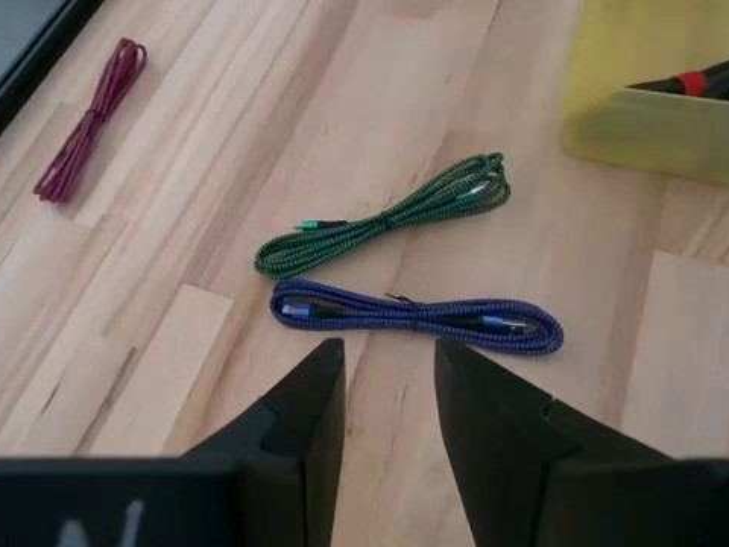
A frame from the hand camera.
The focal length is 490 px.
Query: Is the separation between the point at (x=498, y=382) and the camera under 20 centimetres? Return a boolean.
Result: True
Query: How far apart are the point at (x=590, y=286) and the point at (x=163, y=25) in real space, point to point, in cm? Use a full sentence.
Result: The Euclidean distance from the point at (x=590, y=286) to the point at (x=163, y=25) measures 43.8 centimetres.
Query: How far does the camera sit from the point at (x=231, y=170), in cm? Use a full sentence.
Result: The range from the camera to the point at (x=231, y=170) is 36.6 centimetres.
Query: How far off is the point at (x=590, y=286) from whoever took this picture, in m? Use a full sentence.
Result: Along the camera's viewing axis, the point at (x=590, y=286) is 0.283 metres out.
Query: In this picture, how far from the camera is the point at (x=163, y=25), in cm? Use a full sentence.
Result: The point at (x=163, y=25) sits 45.9 centimetres from the camera.
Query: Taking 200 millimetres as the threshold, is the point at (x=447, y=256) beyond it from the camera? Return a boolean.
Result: True
